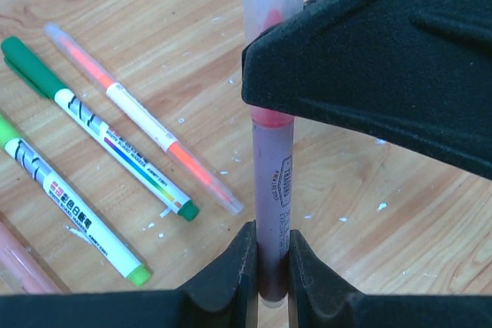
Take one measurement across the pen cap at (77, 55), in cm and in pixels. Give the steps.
Real size ≈ 5.2 cm
Opposite edges: (45, 24), (109, 85)
Apparent size = √((109 - 45)² + (85 - 24)²) = 88 px
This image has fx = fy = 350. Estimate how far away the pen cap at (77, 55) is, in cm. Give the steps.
Distance = focal length × real size / apparent size = 350 × 5.2 / 88 = 20.7 cm
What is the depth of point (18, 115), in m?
0.188
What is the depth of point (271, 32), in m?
0.071
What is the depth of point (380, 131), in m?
0.074
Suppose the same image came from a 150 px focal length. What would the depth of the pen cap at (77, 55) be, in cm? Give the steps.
Distance = focal length × real size / apparent size = 150 × 5.2 / 88 = 8.9 cm
